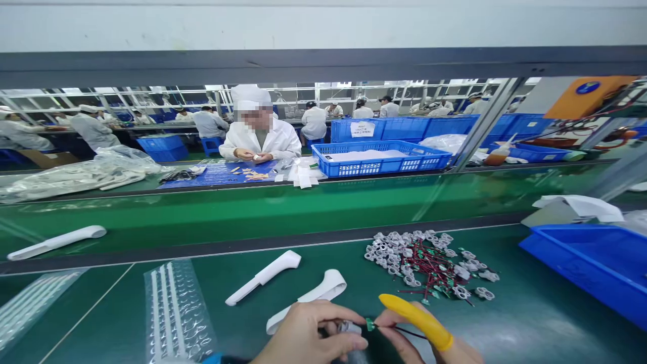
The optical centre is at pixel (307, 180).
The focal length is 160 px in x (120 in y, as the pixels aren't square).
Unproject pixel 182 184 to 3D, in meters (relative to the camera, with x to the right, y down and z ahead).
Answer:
(-0.550, 0.022, 0.688)

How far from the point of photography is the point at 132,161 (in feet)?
2.323

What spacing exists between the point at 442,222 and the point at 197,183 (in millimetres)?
905

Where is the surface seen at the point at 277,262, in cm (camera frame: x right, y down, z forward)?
(-5.7, 20.8, 29.6)

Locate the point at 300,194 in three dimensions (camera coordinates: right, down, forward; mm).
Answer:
(-27, 74, 631)

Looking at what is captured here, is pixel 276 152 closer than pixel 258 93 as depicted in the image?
No

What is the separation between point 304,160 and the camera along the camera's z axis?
84.3 cm

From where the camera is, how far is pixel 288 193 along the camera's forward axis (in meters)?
0.636

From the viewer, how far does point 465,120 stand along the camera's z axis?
1735 mm

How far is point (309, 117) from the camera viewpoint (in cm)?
286.7

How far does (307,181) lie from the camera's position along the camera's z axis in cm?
64.4

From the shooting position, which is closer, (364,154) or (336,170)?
(336,170)

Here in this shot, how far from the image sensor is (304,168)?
0.773 meters

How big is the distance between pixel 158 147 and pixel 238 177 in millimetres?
3102

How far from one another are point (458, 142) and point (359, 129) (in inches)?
38.71

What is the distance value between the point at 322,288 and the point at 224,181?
631 millimetres

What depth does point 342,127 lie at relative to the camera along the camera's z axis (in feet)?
5.547

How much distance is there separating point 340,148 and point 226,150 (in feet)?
2.310

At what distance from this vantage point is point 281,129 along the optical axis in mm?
948

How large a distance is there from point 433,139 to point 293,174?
792 mm

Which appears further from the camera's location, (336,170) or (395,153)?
(395,153)
